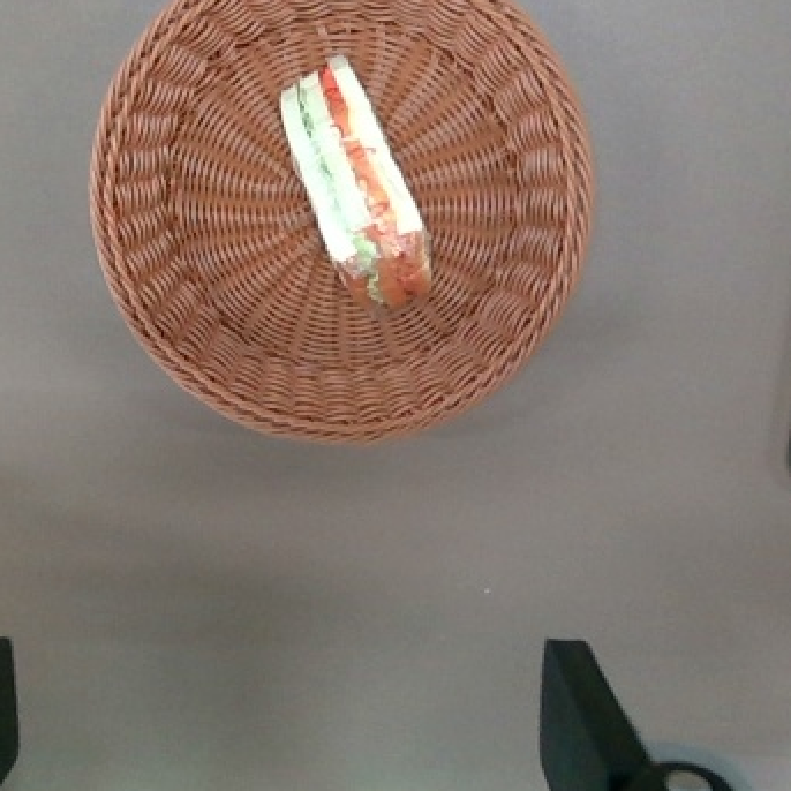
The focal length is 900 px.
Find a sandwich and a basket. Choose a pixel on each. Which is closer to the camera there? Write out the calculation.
Sandwich: at (353, 183), depth ≈ 47.0 cm
Basket: at (187, 296), depth ≈ 57.4 cm
Comparison: 47.0 < 57.4
Closer: sandwich
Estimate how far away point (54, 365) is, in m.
0.609
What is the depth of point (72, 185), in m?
0.576
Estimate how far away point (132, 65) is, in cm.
50.3
